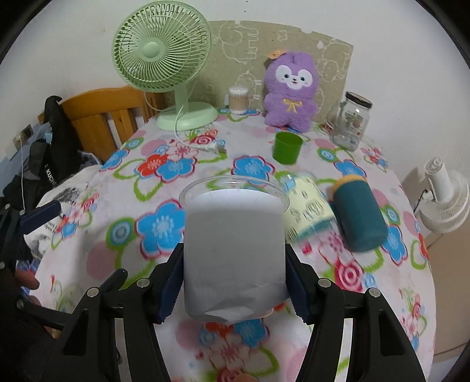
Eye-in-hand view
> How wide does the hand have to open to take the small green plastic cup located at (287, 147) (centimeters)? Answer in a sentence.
The physical width of the small green plastic cup located at (287, 147) comes out to 5 cm.
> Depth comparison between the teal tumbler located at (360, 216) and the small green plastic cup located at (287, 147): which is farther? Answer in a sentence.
Between the teal tumbler located at (360, 216) and the small green plastic cup located at (287, 147), the more distant from the lens is the small green plastic cup.
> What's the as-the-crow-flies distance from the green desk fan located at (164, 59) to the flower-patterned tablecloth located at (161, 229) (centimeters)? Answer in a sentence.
The green desk fan located at (164, 59) and the flower-patterned tablecloth located at (161, 229) sit about 31 cm from each other.
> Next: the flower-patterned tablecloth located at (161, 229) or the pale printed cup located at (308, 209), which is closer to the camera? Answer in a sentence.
Weighing the flower-patterned tablecloth located at (161, 229) against the pale printed cup located at (308, 209) for camera distance, the nearer is the pale printed cup.
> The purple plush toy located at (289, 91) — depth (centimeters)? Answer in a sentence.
From the viewpoint of this photo, the purple plush toy located at (289, 91) is 35 cm away.
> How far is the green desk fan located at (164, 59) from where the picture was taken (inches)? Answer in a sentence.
Along the camera's viewing axis, the green desk fan located at (164, 59) is 10 in out.
